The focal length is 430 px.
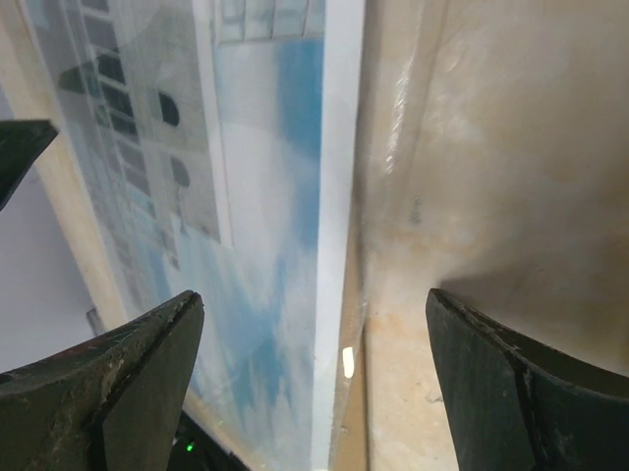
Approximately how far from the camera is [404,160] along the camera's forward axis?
0.13 m

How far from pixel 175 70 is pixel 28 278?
0.51 metres

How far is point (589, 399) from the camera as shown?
59 millimetres

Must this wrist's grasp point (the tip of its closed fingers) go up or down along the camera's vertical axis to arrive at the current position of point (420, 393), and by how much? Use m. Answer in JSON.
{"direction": "down", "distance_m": 0.044}

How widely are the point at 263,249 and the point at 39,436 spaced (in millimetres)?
147

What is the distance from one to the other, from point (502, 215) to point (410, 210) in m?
0.03

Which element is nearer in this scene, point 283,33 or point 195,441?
point 283,33

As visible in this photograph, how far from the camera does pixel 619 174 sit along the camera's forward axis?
93 mm

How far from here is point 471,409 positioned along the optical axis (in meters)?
0.10

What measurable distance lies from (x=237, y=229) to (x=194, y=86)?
2.76 inches

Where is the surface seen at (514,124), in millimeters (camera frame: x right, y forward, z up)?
(50, 105, 28)

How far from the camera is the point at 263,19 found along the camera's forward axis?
0.15 metres

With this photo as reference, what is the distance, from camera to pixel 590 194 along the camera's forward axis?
0.10 m

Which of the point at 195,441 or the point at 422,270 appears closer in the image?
the point at 422,270

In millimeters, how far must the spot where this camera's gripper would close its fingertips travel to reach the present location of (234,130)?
83

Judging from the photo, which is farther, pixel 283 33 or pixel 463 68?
pixel 283 33

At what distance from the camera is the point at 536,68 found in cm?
9.7

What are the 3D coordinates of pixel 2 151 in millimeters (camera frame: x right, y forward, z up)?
(-203, 279, 55)

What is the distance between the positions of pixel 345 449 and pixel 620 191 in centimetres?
19.9

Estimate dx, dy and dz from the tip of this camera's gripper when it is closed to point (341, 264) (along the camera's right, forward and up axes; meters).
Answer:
(0.011, 0.022, 0.010)

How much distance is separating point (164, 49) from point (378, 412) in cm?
19.7

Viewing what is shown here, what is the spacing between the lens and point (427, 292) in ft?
0.49

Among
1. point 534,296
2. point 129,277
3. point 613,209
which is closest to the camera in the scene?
point 613,209

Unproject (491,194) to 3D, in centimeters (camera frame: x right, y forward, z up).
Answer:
(5.0, 11.7, 1.1)

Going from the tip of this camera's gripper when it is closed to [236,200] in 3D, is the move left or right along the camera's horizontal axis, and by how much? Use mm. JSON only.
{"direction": "left", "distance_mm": 38}

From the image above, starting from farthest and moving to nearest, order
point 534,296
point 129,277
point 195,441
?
1. point 195,441
2. point 129,277
3. point 534,296

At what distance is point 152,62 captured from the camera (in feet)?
0.68
